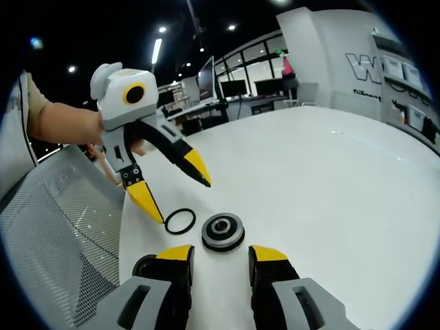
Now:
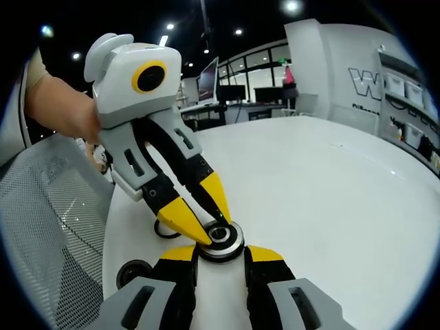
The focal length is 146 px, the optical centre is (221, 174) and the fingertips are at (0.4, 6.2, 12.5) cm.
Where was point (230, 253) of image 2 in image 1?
[231, 243]
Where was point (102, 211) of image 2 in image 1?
[113, 217]
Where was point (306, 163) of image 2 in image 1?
[307, 154]
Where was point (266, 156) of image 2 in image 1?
[267, 150]
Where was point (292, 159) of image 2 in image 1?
[293, 151]
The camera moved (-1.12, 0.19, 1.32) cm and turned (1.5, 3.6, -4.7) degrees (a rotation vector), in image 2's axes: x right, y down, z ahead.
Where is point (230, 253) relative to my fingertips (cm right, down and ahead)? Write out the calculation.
Match in image 1: (231, 243)
Lens distortion: large, but it mostly cancels out here
Corrected for the turn = (231, 243) rotated by (-1.5, -3.6, 4.7) degrees = (216, 248)
Disparity in x = 216 - 230 = -14 px
Pixels from centre = 216 - 221 = -5 px
Depth = (focal length * move right - pixels from centre * move ahead) / disparity = (146 * (-1.12) - (-5) * 1.32) / (-14) = (-163.52 - (-6.6)) / (-14) = -156.92 / (-14) = 11.2 cm
Right of the camera ~ 0.7 cm
Down from the camera ~ 6.8 cm
From the fingertips = (right, down, depth) - fingertips = (0.7, 6.8, 11.2) - (0.4, 6.2, 12.5) = (0.3, 0.6, -1.3) cm
Between the fingers? yes
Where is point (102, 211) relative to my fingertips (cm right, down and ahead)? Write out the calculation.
Match in image 1: (113, 217)
Lens distortion: too large to triangulate
Estimated depth ~ 18.7 cm
Right of the camera ~ -21.1 cm
Down from the camera ~ 6.5 cm
From the fingertips = (right, down, depth) - fingertips = (-21.1, 6.5, 18.7) - (0.4, 6.2, 12.5) = (-21.5, 0.3, 6.2) cm
Between the fingers? no
